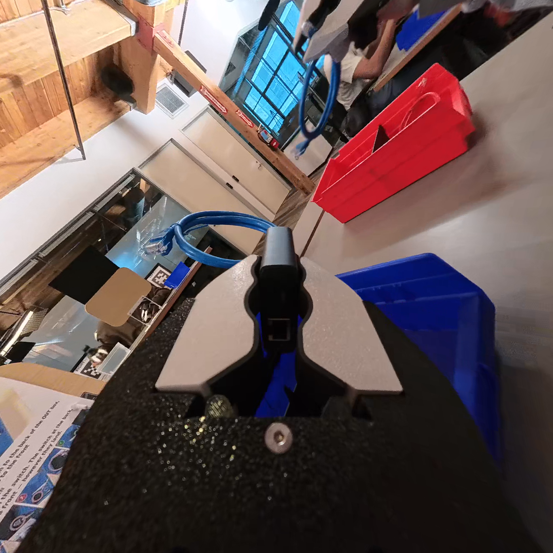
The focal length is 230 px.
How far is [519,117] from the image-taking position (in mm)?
345

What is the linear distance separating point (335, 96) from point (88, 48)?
3806 mm

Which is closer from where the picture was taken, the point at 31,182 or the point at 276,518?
the point at 276,518

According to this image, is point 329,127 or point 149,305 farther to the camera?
point 329,127

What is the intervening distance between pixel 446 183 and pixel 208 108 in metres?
5.803

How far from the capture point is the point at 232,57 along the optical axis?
4440 millimetres

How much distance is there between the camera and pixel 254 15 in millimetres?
4065

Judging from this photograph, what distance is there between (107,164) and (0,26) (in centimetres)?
156.1

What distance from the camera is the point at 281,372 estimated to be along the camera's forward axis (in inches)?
14.30

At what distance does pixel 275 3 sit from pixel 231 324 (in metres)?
4.122

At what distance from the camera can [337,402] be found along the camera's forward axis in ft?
0.195

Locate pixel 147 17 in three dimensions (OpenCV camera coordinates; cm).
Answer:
(-156.6, -314.4, 281.2)

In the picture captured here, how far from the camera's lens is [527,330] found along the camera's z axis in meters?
0.195

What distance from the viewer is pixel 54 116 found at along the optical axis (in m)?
3.255

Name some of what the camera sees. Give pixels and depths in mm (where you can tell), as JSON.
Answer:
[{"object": "small black adapter", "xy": [278, 287], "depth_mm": 106}, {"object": "tabletop", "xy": [448, 209], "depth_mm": 345}, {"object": "coiled blue cable", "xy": [209, 236]}, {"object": "red bin", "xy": [398, 149], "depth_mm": 410}, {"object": "blue bin", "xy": [434, 314], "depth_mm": 235}]

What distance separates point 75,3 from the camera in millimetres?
2521

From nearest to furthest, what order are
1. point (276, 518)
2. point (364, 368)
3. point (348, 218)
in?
point (276, 518) → point (364, 368) → point (348, 218)

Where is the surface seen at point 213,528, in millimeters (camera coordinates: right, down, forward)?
(-10, 42, 38)
